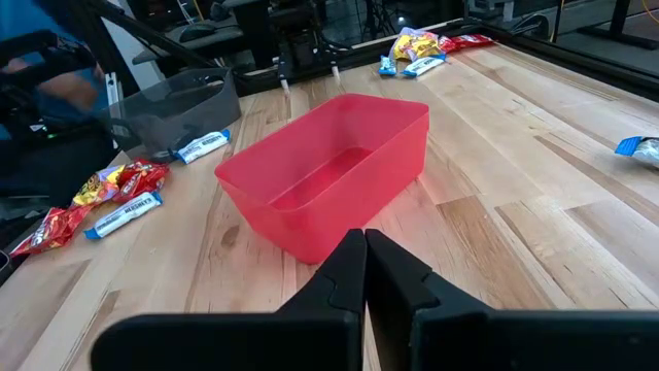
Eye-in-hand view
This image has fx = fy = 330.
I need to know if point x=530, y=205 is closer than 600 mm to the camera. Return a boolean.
True

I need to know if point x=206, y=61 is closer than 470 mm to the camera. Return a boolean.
False

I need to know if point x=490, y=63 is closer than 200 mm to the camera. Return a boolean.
False

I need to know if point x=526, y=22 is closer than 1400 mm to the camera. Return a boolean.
True

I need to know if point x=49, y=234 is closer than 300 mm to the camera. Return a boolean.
False

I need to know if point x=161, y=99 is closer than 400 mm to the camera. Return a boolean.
False

